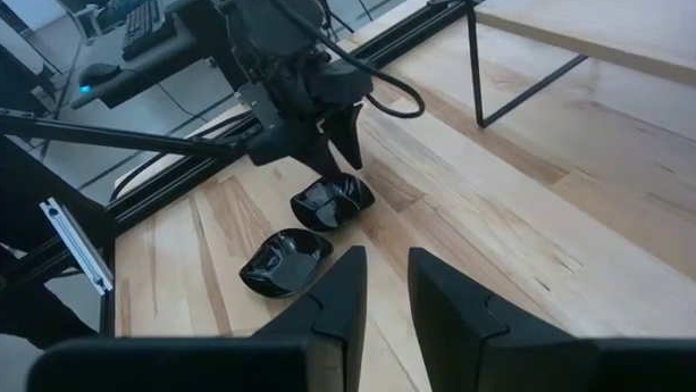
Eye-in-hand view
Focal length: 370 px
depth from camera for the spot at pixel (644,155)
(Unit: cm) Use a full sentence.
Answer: Relative to the camera, the spot at pixel (644,155) sits at a depth of 36 centimetres.
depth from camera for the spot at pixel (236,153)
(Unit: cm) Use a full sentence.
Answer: Relative to the camera, the spot at pixel (236,153) sits at a depth of 60 centimetres.
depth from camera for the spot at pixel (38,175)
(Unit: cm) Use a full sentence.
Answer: Relative to the camera, the spot at pixel (38,175) sits at a depth of 49 centimetres.
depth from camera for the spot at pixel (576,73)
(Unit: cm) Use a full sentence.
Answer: Relative to the camera, the spot at pixel (576,73) sits at a depth of 46 centimetres.
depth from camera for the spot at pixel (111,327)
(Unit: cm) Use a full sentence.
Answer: Relative to the camera, the spot at pixel (111,327) sits at a depth of 46 centimetres.
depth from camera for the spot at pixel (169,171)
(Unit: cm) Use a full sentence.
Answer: Relative to the camera, the spot at pixel (169,171) sits at a depth of 61 centimetres.
